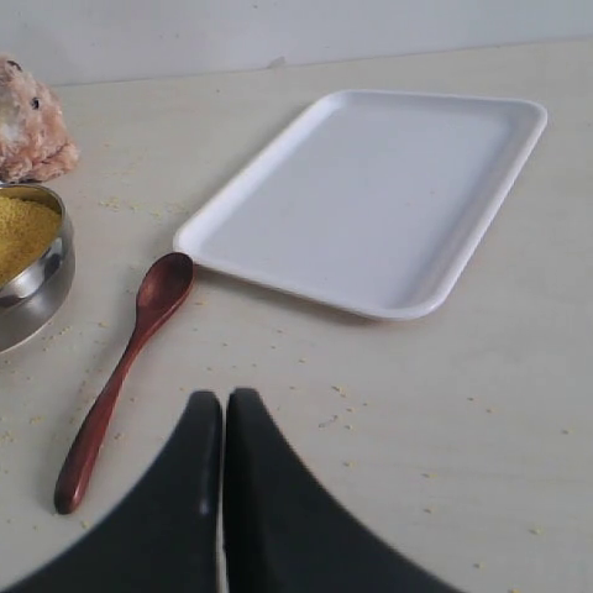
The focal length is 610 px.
<question>Looking down the gripper's axis, how far ahead of the tips is the wooden spoon near (121, 371)?</question>
<answer>Around 0.21 m forward.</answer>
<question>Tell me the sideways distance I'd have to cover to line up with the metal bowl near (21, 298).</question>
<answer>That's 0.12 m to the left.</answer>
<question>Do I correct left or right to get aligned with the wooden spoon near (121, 371)?</question>
<answer>Left, I think.</answer>
<question>Compared with the jaws, is the tray near (378, 185) on the left or the right?</question>
<answer>Looks like right.</answer>
<question>Would the hand remain short of the tray near (378, 185) following a 0.2 m forward move along its axis? True or false?</question>
<answer>true</answer>
